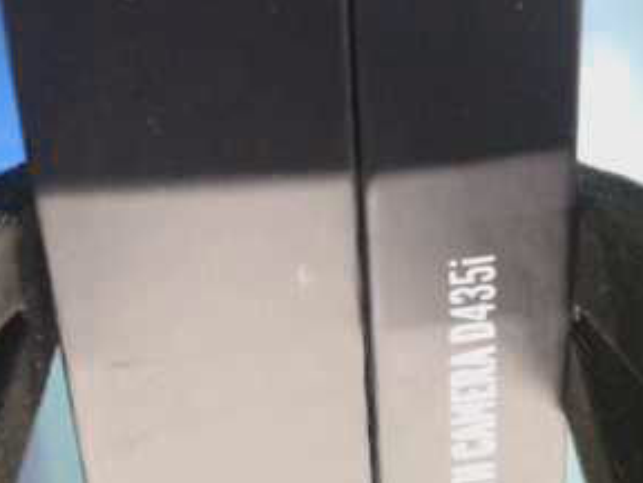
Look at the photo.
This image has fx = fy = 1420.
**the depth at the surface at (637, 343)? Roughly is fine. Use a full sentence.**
The depth of the surface at (637, 343) is 123 millimetres.

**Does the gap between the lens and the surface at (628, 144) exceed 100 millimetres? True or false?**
true

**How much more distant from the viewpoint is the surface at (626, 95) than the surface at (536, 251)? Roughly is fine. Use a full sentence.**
The depth of the surface at (626, 95) exceeds that of the surface at (536, 251) by 148 millimetres.

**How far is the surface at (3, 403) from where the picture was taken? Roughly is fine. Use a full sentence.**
The estimated depth of the surface at (3, 403) from the camera is 139 millimetres.

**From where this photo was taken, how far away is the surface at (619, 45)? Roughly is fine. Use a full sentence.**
From the lens, the surface at (619, 45) is about 281 millimetres away.

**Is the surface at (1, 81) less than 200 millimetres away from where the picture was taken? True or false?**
false

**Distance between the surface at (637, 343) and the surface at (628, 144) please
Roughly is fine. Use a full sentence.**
The vector from the surface at (637, 343) to the surface at (628, 144) has a length of 166 millimetres.

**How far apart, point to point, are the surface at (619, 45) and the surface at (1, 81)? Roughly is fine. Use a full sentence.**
From the surface at (619, 45) to the surface at (1, 81) it is 125 millimetres.

